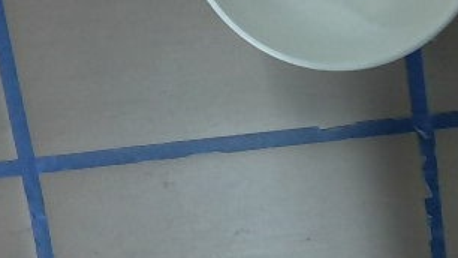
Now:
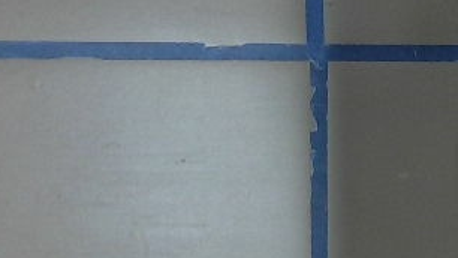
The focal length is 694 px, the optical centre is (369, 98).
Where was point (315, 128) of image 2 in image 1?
[429, 194]
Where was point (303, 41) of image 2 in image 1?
[409, 114]
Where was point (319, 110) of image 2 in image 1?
[431, 177]
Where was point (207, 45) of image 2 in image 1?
[321, 128]
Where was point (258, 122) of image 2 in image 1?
[374, 195]
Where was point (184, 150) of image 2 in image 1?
[308, 230]
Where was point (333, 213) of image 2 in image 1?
out of view
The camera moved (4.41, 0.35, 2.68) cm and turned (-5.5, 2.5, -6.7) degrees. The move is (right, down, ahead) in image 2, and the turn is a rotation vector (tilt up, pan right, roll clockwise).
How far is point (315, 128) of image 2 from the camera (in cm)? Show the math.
In image 1: (429, 194)
Lens distortion: small
Without the rotation = (429, 194) rotated by (5.5, -2.5, 6.7) degrees = (391, 131)
Parallax in x = 391 − 315 = 76 px
Pixels from centre = 391 − 369 = 22 px
Depth = (focal length × move right − pixels from centre × move ahead) / parallax = (694 × 4.41 − 22 × 2.68) / 76 = (3060.54 − 58.96) / 76 = 3001.58 / 76 = 39.5 cm
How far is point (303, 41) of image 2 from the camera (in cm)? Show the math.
In image 1: (409, 114)
Lens distortion: small
Without the rotation = (409, 114) rotated by (5.5, -2.5, 6.7) degrees = (381, 50)
Parallax in x = 381 − 303 = 78 px
Pixels from centre = 381 − 369 = 12 px
Depth = (focal length × move right − pixels from centre × move ahead) / parallax = (694 × 4.41 − 12 × 2.68) / 78 = (3060.54 − 32.16) / 78 = 3028.38 / 78 = 38.8 cm
